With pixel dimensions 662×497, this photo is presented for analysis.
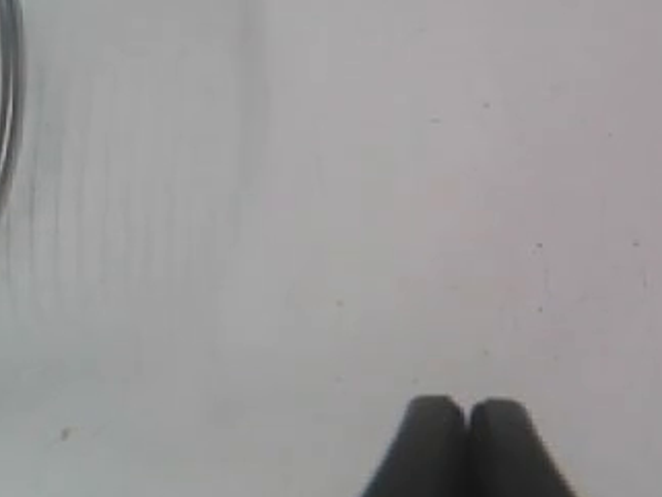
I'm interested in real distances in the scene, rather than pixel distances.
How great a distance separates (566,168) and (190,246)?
114 millimetres

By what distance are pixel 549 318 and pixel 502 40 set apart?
0.083m

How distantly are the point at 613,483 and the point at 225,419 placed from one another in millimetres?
113

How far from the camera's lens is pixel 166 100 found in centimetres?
31.5

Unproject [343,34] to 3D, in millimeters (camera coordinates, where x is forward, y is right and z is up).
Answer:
(304, 4, 64)

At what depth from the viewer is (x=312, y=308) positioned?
301 mm

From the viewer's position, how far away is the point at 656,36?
28.3 centimetres

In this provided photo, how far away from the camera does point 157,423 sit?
12.19 inches

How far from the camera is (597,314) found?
283 mm

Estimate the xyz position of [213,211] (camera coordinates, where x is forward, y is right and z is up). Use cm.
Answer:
(31.0, -3.5, 1.1)

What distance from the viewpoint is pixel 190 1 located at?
31.4cm

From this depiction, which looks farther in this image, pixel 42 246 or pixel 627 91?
pixel 42 246

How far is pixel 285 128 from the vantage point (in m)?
0.306

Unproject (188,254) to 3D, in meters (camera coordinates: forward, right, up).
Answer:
(0.311, -0.042, -0.002)

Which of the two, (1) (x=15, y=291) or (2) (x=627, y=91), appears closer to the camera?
(2) (x=627, y=91)

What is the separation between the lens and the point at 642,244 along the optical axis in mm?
281

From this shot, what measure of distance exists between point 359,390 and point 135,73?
0.385 feet

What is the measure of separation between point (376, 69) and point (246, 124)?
0.042 m

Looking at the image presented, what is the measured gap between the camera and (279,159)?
30.6 centimetres

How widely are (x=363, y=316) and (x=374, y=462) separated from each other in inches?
1.66
